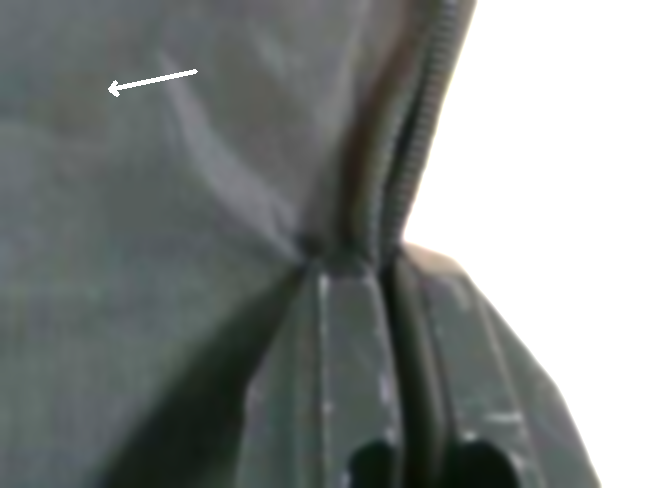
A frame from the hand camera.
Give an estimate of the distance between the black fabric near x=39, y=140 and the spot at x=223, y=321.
Roughly 4.9 centimeters.
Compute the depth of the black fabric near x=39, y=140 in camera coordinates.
Roughly 11.5 centimeters.
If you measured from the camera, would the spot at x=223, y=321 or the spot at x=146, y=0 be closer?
The spot at x=223, y=321.
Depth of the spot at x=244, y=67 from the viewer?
Roughly 11.3 centimeters.
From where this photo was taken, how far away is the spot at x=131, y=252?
Roughly 10.3 centimeters.
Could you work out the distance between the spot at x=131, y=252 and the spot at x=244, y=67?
Roughly 3.7 centimeters.
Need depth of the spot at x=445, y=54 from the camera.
Roughly 9.8 centimeters.
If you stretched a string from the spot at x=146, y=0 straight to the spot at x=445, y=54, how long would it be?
Roughly 5.9 centimeters.
